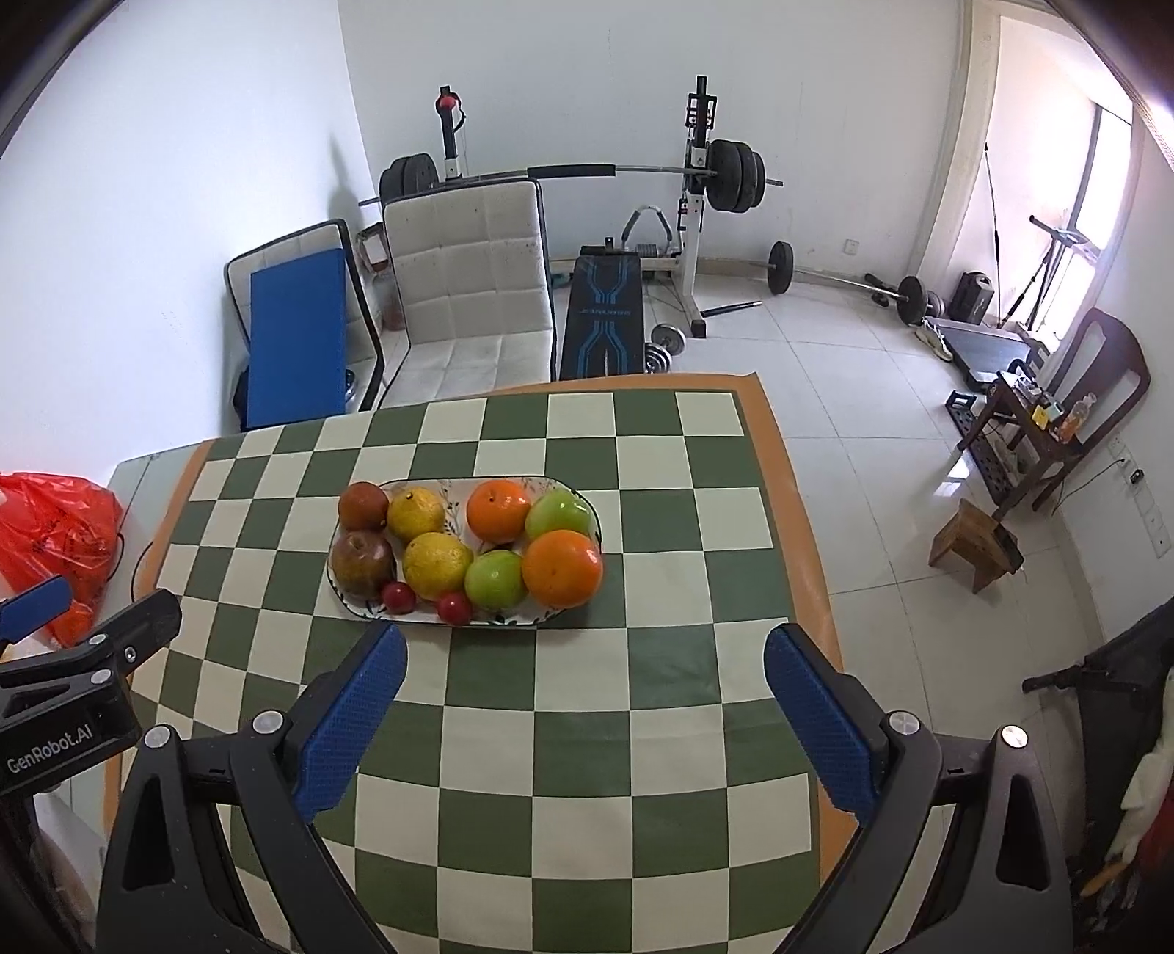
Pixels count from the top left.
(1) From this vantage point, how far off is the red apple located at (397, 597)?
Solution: It's about 374 mm away.
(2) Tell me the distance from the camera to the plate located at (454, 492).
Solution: The camera is 459 mm from the plate located at (454, 492).
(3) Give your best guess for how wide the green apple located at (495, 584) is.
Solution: 49 mm, roughly.
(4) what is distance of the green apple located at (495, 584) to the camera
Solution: The green apple located at (495, 584) sits about 362 mm away.
